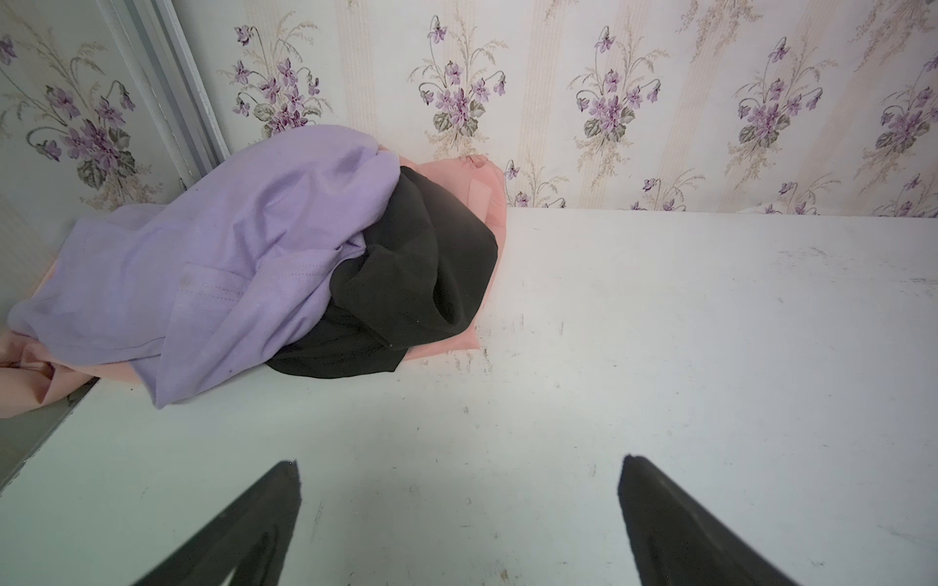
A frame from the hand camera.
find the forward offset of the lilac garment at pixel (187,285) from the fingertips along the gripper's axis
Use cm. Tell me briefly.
About 14.2 cm.

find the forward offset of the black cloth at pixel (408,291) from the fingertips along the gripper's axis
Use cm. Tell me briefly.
About 11.1 cm.

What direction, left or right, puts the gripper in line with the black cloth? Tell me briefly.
Looks like left.

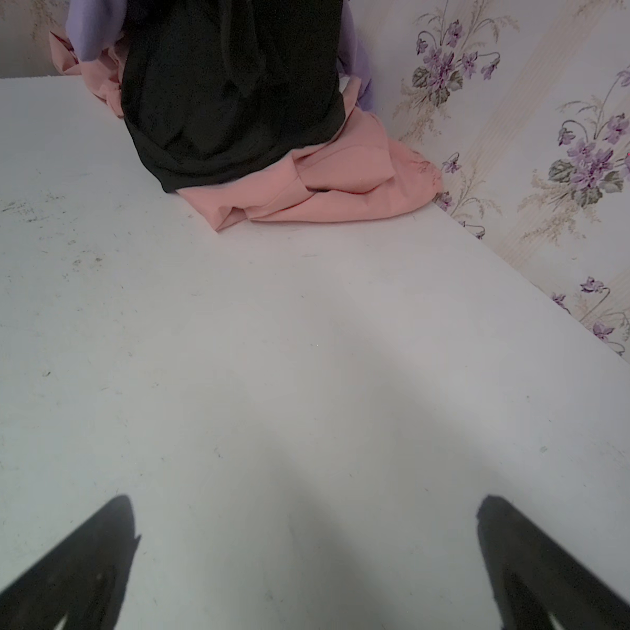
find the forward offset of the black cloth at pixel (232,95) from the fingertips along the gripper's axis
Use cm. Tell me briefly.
About 29.9 cm.

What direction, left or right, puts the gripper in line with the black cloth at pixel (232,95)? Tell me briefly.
Looks like left.

